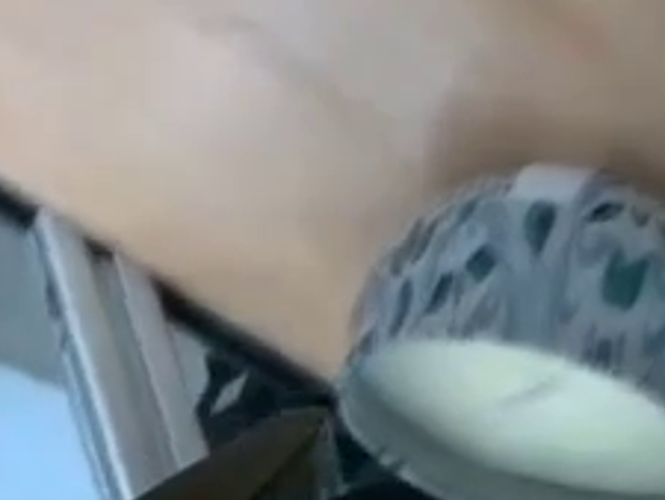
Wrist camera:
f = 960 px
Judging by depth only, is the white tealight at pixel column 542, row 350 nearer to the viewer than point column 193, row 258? Yep
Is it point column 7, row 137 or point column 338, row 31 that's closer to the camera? Point column 338, row 31
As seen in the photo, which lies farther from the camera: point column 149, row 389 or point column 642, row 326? Point column 149, row 389
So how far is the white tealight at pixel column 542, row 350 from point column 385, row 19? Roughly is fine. About 48mm
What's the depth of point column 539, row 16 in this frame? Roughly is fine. About 116mm
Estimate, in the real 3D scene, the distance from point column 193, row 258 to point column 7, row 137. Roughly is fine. About 41mm
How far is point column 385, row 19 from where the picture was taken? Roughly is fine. About 127mm
